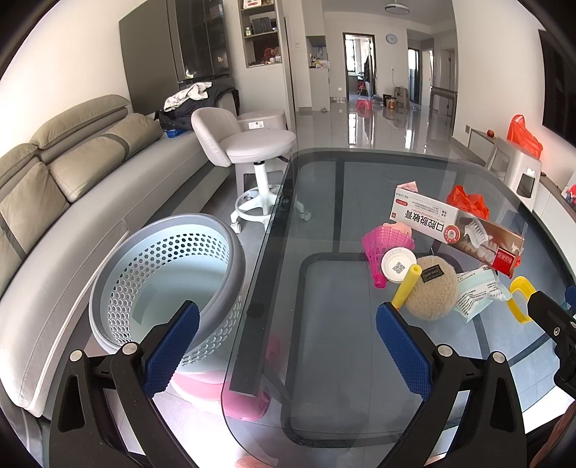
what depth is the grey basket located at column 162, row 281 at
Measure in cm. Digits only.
40

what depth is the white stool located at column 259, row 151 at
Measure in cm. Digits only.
73

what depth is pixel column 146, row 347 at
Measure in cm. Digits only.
6

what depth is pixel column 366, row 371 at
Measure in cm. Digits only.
18

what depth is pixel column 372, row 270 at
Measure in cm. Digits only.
25

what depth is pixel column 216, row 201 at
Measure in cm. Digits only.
127

